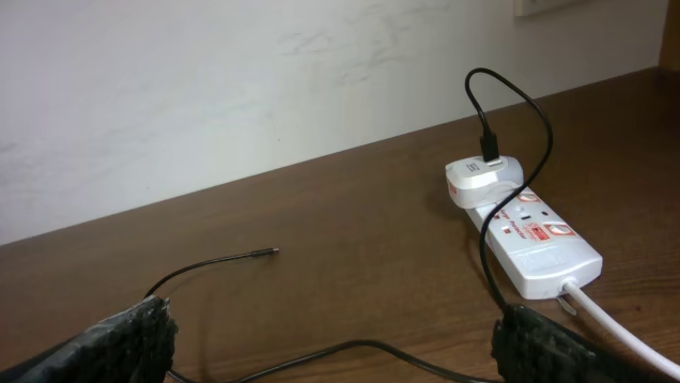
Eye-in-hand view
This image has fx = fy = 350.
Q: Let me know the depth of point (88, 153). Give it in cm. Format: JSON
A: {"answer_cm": 60.1}
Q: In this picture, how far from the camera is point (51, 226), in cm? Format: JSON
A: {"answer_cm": 66.9}
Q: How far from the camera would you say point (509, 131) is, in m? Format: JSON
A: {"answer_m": 0.525}
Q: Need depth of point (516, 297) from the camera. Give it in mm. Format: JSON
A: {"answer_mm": 282}
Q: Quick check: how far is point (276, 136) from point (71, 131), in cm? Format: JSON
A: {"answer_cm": 34.7}
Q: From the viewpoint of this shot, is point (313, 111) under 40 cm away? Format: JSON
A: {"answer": false}
